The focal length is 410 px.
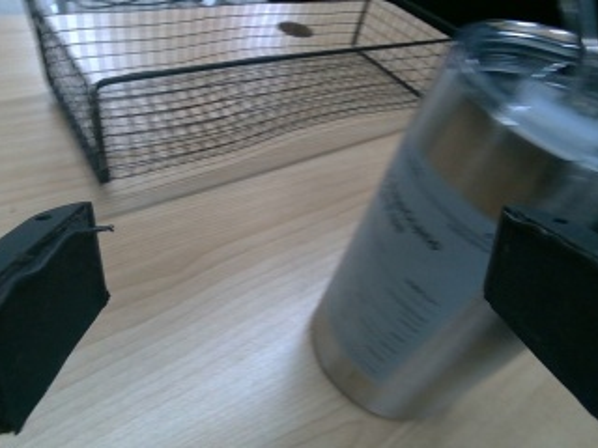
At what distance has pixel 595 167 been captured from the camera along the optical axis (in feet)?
0.333

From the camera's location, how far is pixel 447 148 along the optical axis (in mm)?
123

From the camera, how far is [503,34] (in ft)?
0.467

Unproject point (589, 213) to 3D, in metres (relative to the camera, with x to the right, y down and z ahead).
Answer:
(0.072, -0.003, 0.106)

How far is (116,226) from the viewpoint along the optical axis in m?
0.250

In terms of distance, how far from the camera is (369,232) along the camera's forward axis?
0.542ft

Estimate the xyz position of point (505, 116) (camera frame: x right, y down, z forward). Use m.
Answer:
(0.053, -0.028, 0.108)

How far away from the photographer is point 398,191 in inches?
5.69

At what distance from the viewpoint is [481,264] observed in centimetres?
12.9

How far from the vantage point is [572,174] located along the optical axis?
103 mm

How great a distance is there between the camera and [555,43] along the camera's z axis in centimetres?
14.6
